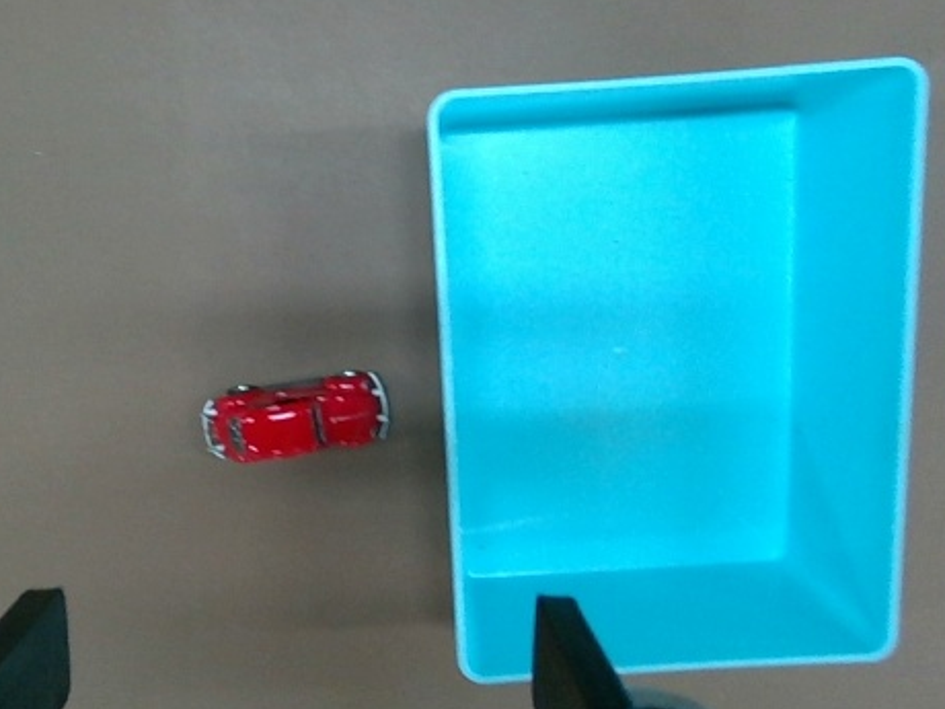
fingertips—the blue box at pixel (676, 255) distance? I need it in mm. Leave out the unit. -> 407
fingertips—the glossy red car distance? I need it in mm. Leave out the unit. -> 320
